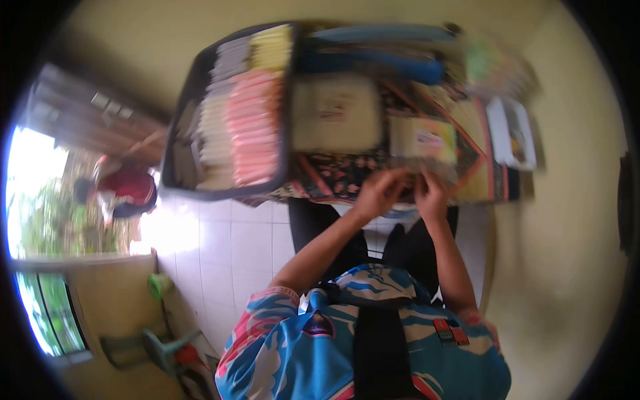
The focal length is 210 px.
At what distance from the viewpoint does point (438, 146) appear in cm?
42.0

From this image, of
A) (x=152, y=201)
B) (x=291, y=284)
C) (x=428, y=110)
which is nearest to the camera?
(x=291, y=284)

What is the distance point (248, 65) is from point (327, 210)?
0.598 metres

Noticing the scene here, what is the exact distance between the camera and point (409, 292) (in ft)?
1.308

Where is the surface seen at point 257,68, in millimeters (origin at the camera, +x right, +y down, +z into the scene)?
(-154, -325, 416)

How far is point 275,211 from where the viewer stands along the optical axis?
4.041 ft

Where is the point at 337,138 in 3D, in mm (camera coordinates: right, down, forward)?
(43, -153, 495)

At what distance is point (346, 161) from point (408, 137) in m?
0.163

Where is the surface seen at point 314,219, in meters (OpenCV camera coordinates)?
(-0.019, 0.069, 0.737)

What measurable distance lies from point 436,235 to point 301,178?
341 millimetres

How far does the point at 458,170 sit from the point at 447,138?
0.279 ft

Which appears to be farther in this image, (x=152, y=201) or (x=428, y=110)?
(x=152, y=201)

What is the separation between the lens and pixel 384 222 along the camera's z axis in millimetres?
1112

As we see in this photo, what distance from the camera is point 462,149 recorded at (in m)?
0.436

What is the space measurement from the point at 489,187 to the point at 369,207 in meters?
0.374

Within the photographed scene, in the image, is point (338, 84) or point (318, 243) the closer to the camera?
point (318, 243)

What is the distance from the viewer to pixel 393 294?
1.185 feet

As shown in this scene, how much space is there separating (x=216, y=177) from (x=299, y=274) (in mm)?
297

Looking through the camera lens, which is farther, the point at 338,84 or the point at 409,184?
the point at 338,84

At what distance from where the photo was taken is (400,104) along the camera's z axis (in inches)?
18.98

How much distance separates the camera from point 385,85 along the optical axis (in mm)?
475

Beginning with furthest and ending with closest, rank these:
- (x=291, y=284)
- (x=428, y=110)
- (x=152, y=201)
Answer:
(x=152, y=201)
(x=428, y=110)
(x=291, y=284)

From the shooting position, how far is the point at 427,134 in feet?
1.405
